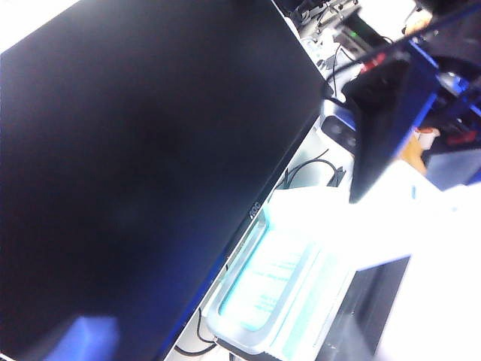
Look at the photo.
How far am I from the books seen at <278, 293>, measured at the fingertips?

37.0 cm

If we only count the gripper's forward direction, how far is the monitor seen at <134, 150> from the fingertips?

27.9 cm

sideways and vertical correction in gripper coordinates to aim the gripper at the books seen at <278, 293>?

right: 4.8 cm / down: 26.5 cm

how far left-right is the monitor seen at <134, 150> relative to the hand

left: 11.6 cm

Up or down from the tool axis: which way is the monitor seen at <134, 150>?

down

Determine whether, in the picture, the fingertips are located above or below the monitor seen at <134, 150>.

below

